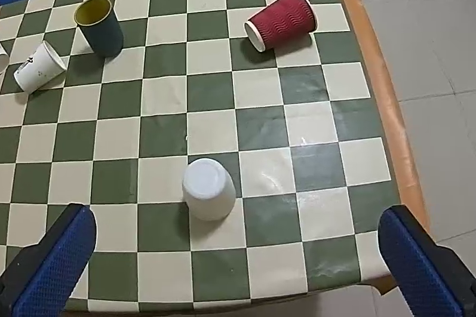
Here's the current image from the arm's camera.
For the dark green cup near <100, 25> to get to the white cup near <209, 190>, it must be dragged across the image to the right.
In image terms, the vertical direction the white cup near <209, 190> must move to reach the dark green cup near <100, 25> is up.
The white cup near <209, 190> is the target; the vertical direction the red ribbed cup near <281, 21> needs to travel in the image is down.
